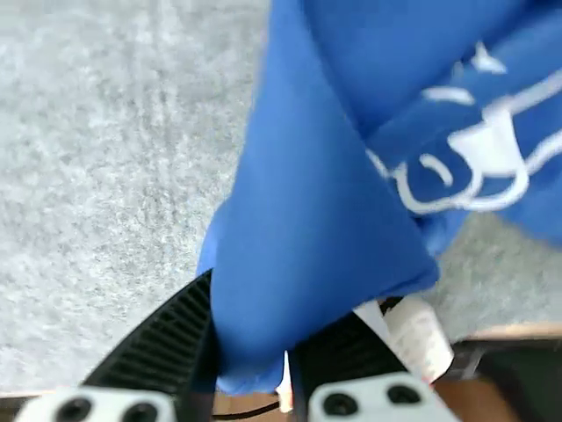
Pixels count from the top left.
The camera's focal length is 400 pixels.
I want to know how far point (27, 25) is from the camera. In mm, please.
134
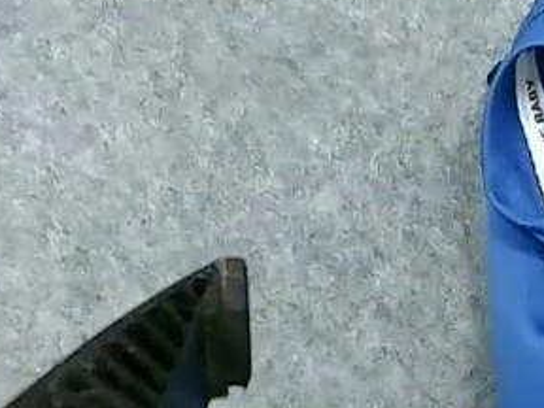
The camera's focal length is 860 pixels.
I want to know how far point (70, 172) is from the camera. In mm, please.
235
